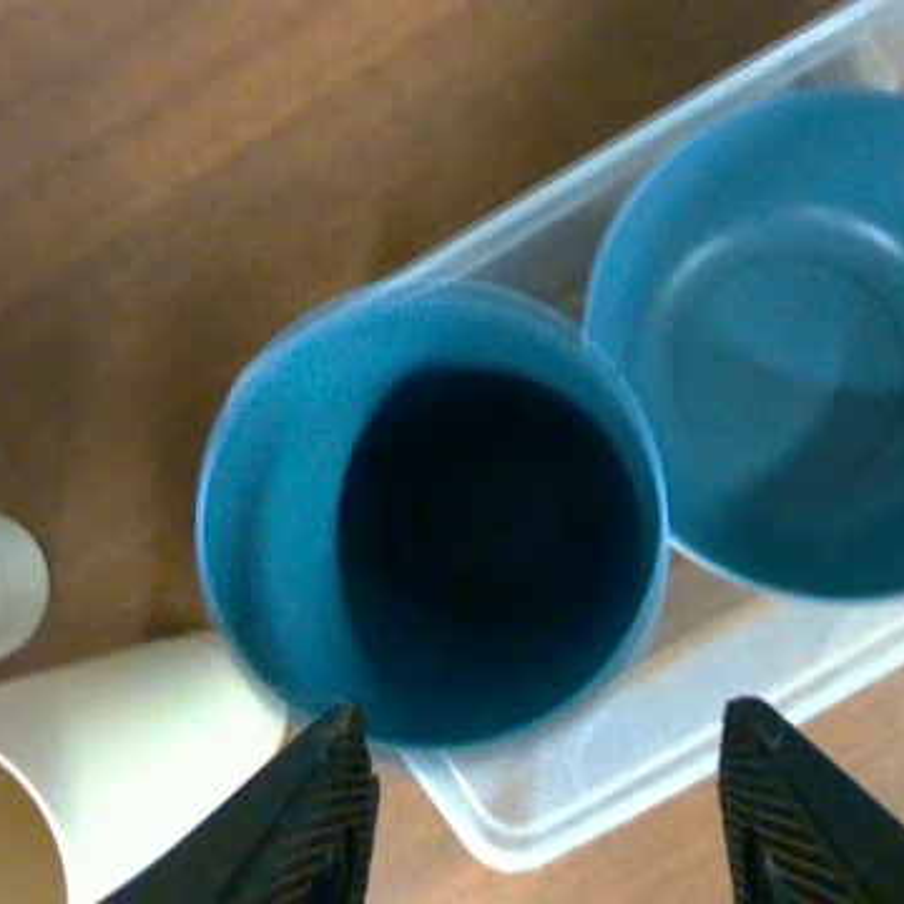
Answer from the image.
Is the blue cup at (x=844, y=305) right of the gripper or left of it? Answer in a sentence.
I'd say right.
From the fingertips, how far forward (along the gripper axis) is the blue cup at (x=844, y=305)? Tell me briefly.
24.6 centimeters from the fingertips.
